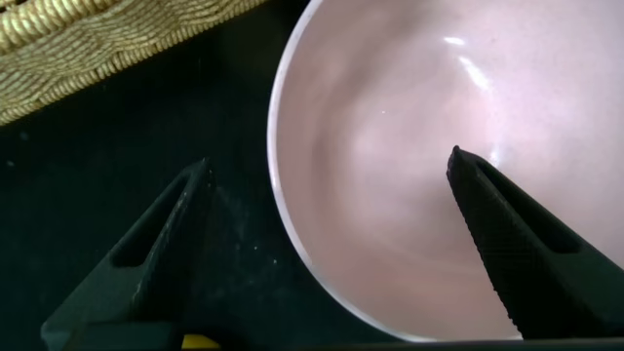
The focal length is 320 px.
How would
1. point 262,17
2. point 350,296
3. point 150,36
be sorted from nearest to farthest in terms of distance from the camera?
point 350,296
point 150,36
point 262,17

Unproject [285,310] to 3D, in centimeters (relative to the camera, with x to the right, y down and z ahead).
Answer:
(-1.2, 8.0, 18.5)

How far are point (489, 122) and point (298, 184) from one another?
11.0 centimetres

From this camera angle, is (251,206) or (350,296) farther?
(251,206)

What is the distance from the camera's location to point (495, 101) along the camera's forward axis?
15.8 centimetres

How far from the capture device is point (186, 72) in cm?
16.1

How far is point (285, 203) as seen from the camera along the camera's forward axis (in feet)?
0.33

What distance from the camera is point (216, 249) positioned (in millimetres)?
177

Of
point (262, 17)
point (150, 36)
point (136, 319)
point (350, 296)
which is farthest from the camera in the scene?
point (262, 17)

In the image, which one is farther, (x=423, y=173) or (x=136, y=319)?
(x=423, y=173)

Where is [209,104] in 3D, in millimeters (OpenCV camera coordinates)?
(-50, -36, 164)

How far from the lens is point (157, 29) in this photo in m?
0.14

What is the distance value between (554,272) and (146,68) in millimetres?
180

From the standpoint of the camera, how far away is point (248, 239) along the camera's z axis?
0.18 m

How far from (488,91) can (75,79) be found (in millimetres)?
202

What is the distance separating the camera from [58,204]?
0.550 ft

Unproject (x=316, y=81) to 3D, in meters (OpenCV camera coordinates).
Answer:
(0.004, -0.038, 0.130)

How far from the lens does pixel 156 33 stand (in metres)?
0.14

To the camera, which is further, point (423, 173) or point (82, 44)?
point (423, 173)

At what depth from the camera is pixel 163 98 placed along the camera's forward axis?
16.2 centimetres

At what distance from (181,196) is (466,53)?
0.486ft

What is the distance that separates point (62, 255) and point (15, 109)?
0.260 feet

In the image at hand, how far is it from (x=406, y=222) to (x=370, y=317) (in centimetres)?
6.0
